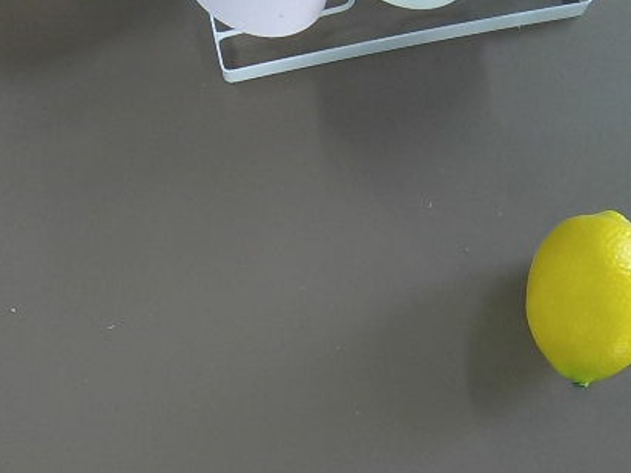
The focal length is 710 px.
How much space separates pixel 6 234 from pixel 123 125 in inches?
3.75

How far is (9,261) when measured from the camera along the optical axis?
411 millimetres

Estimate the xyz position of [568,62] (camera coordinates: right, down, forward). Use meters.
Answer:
(0.154, -0.106, 0.450)

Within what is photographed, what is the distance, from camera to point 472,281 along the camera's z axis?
41.6 cm

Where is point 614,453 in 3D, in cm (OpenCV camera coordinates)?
(16.3, 11.9, 39.6)

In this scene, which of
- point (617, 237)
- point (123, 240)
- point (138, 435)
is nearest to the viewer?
point (617, 237)

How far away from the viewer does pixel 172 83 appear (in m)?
0.439

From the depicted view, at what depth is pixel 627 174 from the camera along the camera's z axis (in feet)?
1.424

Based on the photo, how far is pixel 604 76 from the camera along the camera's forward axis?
0.448 m

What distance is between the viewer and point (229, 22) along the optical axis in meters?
0.345

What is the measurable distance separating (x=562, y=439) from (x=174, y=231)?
0.248m

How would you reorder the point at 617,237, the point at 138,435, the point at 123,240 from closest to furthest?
the point at 617,237 < the point at 138,435 < the point at 123,240

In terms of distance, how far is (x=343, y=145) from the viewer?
1.421 ft

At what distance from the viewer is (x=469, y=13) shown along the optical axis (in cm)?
45.5

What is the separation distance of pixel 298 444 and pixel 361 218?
0.134 meters

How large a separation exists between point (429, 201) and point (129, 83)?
19.6 centimetres

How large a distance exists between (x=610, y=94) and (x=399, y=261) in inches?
6.52

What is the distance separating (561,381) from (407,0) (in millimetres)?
222

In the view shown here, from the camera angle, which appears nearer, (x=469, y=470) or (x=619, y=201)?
(x=469, y=470)

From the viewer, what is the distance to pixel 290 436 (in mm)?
393

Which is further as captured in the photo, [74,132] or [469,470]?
[74,132]

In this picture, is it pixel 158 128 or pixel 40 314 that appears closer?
pixel 40 314

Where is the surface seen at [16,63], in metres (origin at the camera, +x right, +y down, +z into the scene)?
(-0.187, -0.108, 0.440)
